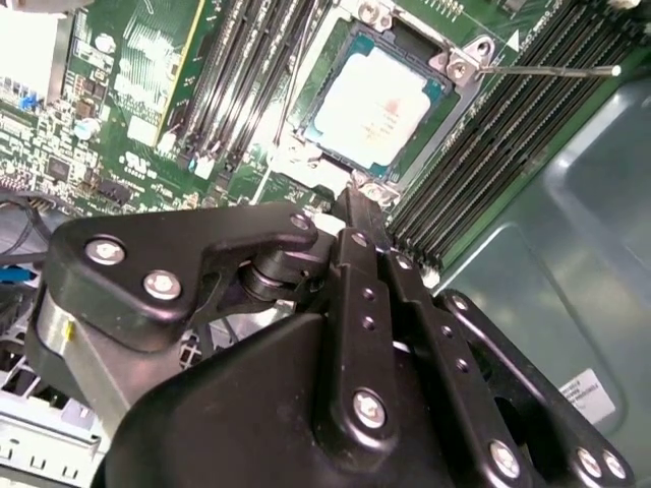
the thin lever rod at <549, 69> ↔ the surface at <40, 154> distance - 244 mm
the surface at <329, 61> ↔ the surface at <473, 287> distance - 136 mm
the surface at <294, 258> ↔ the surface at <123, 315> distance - 50 mm
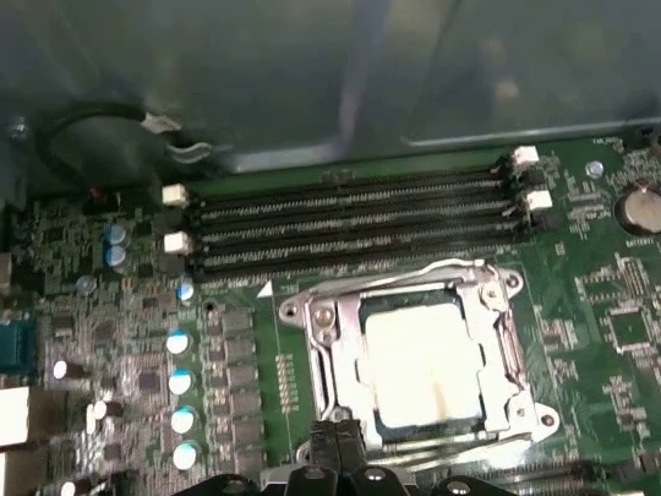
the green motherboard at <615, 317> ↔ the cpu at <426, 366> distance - 87 mm
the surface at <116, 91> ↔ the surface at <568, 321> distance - 194 mm
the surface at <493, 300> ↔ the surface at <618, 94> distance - 99 mm
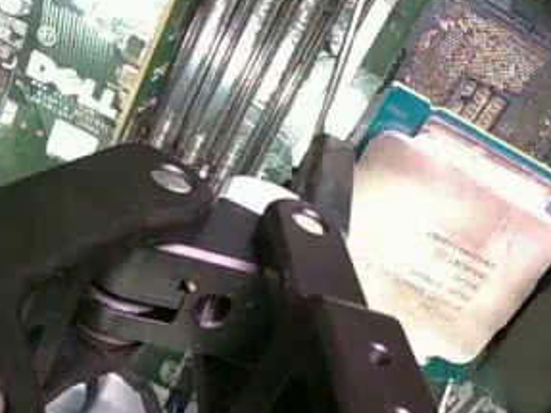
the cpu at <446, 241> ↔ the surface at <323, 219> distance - 38 mm
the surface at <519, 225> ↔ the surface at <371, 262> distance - 29 mm
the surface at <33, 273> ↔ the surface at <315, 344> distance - 30 mm
